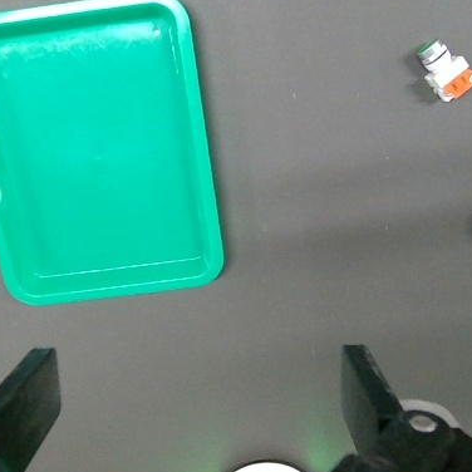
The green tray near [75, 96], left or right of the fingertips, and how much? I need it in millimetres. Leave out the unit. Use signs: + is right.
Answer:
-166
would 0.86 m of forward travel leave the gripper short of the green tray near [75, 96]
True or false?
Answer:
false
